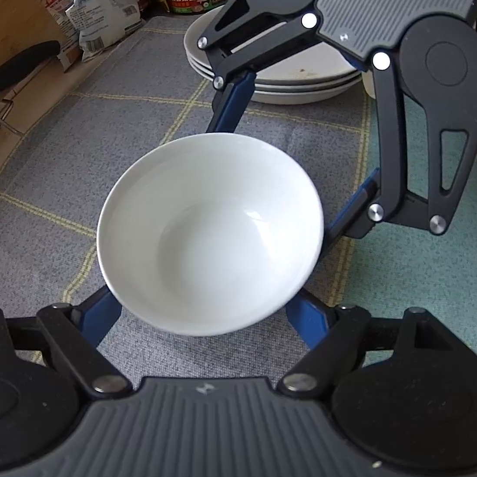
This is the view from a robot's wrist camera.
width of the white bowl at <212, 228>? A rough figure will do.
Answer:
Close to 10 centimeters.
